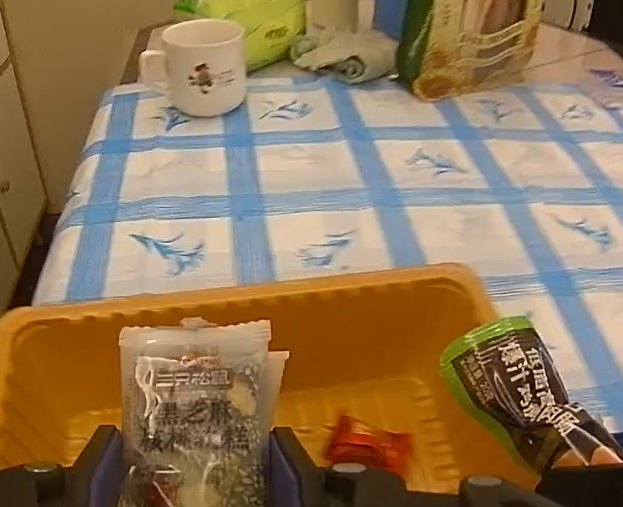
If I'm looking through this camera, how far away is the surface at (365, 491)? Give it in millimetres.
Around 105 mm.
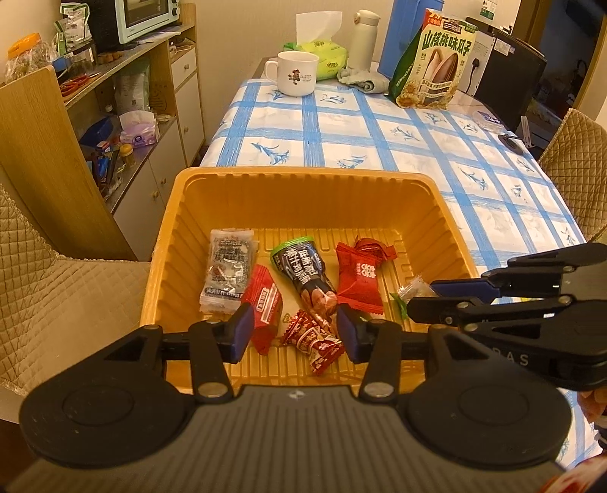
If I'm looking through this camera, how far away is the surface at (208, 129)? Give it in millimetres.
Around 1401 mm.
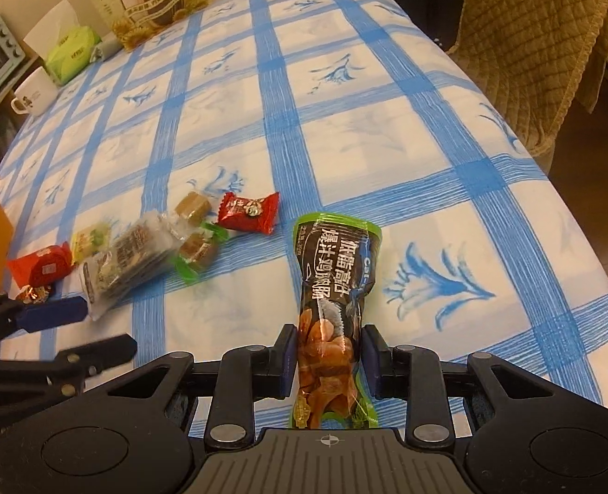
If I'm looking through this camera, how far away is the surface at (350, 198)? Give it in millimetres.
Around 218 mm.
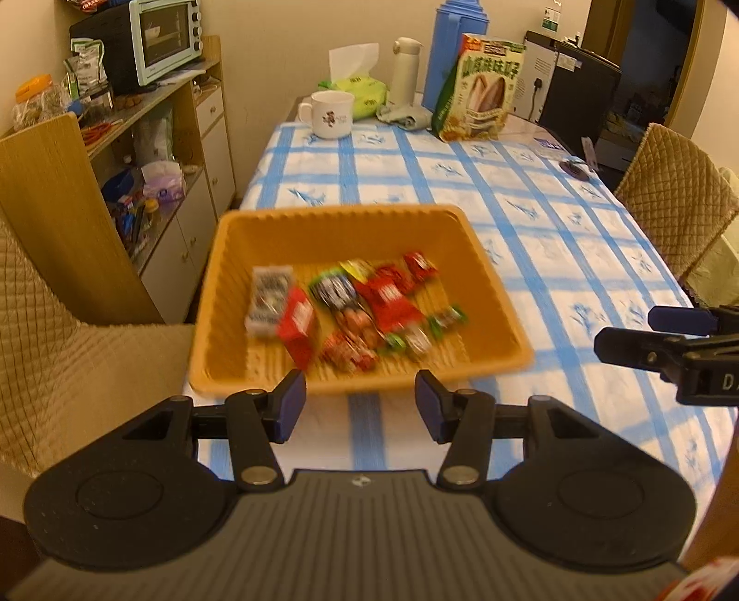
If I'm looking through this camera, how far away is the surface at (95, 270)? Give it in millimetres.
Around 702 mm.
